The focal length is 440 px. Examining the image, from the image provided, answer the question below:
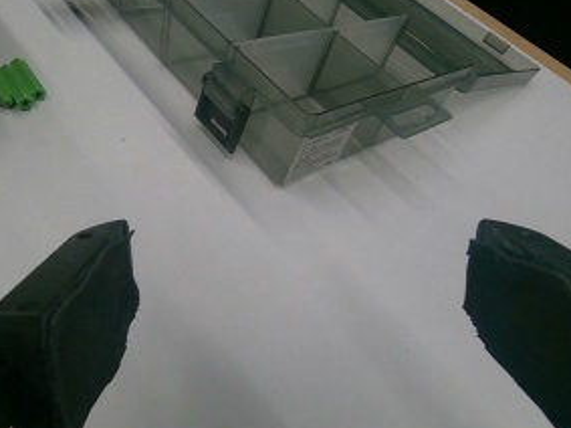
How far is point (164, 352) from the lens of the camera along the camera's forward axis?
0.135 metres

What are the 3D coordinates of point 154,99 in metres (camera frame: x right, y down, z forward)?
(-0.063, -0.055, 0.208)

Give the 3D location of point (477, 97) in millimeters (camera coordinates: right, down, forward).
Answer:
(132, -80, 310)

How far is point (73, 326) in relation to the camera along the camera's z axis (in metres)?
0.067

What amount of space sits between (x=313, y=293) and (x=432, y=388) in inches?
2.07

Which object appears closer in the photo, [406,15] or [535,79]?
[406,15]

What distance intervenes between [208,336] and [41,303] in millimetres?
86

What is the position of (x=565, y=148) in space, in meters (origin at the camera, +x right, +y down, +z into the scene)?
(0.186, -0.044, 0.300)

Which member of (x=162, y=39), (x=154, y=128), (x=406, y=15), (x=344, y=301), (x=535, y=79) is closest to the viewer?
(x=344, y=301)

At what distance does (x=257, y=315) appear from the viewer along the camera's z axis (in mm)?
152

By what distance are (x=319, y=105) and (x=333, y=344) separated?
135mm

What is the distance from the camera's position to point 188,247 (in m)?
0.161

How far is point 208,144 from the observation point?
0.199 metres

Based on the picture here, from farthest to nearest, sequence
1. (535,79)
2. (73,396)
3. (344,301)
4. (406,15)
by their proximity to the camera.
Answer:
(535,79) > (406,15) > (344,301) > (73,396)

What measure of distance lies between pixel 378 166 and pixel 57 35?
17.7cm

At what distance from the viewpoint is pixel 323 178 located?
0.209 m

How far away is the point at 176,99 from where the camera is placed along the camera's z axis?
212mm

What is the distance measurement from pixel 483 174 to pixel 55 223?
218 millimetres

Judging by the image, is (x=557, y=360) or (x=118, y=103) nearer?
(x=557, y=360)

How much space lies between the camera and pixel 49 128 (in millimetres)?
177

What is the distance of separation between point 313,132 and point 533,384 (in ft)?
0.379

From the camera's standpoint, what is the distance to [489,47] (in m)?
0.359

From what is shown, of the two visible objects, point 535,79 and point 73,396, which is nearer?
point 73,396
